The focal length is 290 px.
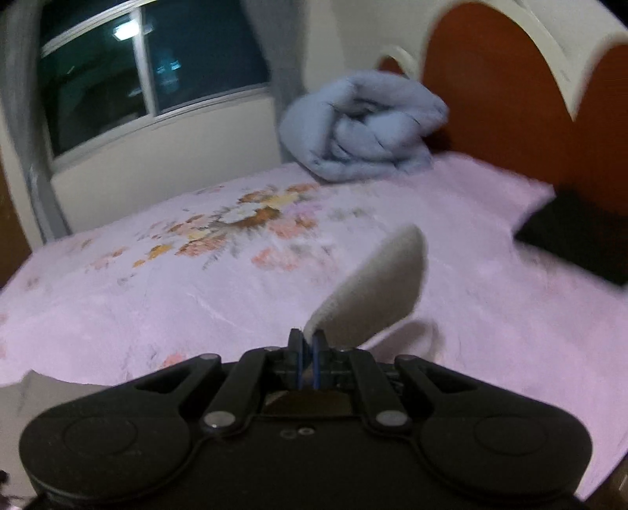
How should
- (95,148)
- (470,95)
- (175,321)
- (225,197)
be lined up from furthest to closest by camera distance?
1. (95,148)
2. (225,197)
3. (470,95)
4. (175,321)

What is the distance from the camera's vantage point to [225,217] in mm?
780

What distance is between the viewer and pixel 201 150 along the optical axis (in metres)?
1.545

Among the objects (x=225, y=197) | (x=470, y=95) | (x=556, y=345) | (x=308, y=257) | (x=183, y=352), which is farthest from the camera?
(x=225, y=197)

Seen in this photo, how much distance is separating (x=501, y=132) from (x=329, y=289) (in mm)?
731

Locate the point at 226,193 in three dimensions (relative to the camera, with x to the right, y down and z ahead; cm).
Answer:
(-31.5, -28.6, 104.4)

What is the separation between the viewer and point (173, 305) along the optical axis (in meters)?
0.453

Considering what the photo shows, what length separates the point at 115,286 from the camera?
55.7 cm

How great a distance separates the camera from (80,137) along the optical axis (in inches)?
50.98

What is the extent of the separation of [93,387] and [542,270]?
695 mm

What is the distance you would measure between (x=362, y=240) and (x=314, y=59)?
1.566 m

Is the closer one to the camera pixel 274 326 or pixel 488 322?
pixel 488 322

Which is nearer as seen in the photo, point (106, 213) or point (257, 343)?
point (257, 343)

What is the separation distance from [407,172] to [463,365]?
2.419ft

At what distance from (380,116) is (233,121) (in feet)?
3.573

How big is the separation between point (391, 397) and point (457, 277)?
0.385 meters

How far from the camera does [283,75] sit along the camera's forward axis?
1.418m

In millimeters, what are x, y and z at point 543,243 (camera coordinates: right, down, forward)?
(409, -45, 392)

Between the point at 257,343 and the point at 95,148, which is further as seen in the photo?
the point at 95,148

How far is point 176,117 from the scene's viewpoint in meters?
1.433

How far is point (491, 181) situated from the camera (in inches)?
26.67

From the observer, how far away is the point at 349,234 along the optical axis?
1.855ft

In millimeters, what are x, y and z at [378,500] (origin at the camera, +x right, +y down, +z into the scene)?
(11, 38, 35)
